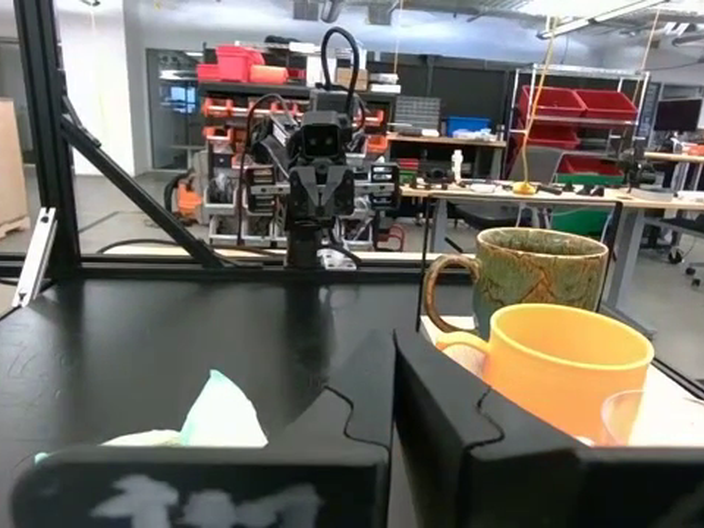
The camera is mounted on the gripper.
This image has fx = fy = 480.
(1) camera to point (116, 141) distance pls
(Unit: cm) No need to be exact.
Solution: Approximately 466 centimetres.
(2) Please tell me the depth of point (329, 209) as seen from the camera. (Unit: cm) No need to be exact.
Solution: Approximately 55 centimetres.
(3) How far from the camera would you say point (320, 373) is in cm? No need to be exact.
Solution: Approximately 48 centimetres.
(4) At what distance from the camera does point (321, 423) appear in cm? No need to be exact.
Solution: Approximately 6 centimetres.
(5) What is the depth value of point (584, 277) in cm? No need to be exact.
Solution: Approximately 36 centimetres.
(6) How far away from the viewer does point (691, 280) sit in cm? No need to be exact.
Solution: Approximately 343 centimetres.
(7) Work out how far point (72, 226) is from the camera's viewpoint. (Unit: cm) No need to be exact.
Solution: Approximately 68 centimetres.
